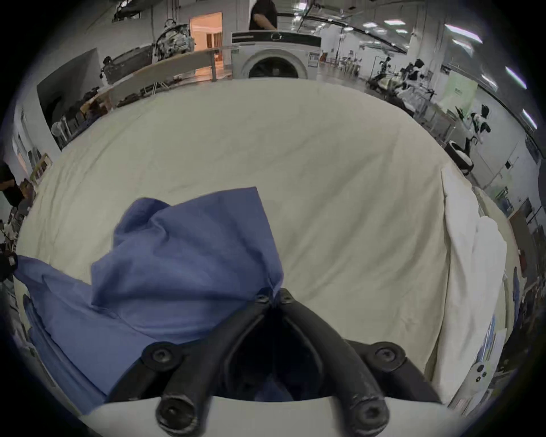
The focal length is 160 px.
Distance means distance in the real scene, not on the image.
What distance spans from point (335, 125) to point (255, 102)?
0.18 metres

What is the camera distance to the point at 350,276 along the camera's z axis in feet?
0.45

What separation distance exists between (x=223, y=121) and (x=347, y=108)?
11.84 inches

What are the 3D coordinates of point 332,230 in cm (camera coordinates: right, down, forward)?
(5.6, 1.1, 14.6)

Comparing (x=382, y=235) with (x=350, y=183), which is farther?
(x=350, y=183)

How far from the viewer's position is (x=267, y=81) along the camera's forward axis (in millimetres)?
422

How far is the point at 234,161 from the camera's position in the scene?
18.5cm

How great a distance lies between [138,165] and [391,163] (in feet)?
1.33

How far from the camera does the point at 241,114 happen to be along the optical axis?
252 millimetres

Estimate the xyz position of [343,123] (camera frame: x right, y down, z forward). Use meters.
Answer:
(0.134, -0.181, 0.257)

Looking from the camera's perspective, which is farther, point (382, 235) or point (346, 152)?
point (346, 152)

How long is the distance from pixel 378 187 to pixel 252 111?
9.92 inches

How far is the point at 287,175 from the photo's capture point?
0.18m

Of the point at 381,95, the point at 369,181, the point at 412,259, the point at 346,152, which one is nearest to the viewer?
the point at 412,259

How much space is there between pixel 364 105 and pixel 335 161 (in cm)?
37.9

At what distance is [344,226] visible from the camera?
0.483 feet

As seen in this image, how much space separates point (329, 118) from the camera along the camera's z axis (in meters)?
0.26

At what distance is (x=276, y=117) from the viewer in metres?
0.25

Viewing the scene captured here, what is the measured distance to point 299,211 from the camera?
0.503 ft

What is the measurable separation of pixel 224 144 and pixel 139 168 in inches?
5.53

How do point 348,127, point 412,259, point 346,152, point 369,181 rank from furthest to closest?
point 348,127 > point 346,152 > point 369,181 > point 412,259

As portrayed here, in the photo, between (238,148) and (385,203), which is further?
(238,148)

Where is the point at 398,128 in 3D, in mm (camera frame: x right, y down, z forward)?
(337, -242, 303)
